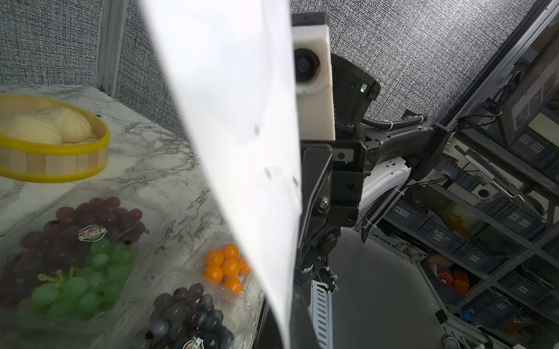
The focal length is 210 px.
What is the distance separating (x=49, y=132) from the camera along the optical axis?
1.103ft

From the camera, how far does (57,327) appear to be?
187 mm

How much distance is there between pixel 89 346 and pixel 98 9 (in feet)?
2.491

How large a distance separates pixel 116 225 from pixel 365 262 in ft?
2.045

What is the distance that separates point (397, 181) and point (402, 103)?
1.042ft

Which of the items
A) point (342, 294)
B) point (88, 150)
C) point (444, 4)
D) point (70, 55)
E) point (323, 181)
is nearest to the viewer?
point (323, 181)

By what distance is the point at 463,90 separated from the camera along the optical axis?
0.575 metres

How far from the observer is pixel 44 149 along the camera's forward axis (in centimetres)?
31.8

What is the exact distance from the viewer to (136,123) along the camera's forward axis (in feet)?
1.952

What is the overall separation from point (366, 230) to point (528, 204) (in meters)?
0.401

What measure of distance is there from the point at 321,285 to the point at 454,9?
71.4 centimetres

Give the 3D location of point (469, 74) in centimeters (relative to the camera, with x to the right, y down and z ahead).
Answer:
(52.3, -25.8, 56.1)

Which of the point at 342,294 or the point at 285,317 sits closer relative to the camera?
the point at 285,317

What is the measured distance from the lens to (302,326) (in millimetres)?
67

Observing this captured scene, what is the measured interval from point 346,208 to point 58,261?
29.1 cm

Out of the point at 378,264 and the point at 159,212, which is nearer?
the point at 159,212

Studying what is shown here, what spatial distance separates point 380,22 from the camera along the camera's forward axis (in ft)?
1.804

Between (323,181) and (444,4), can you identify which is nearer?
(323,181)

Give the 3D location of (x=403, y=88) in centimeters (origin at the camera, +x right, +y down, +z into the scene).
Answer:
(36.0, -23.1, 59.4)

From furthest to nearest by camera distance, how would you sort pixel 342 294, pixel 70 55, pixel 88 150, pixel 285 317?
pixel 70 55 → pixel 342 294 → pixel 88 150 → pixel 285 317

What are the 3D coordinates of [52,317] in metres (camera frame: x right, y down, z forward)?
(-0.207, 0.122, 0.190)

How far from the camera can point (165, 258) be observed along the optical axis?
33.4 centimetres

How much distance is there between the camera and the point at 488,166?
0.493 m
